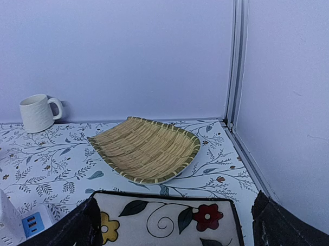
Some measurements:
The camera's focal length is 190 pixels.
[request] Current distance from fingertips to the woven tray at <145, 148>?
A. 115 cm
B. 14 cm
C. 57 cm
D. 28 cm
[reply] D
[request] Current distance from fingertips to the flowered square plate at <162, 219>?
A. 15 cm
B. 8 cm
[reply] A
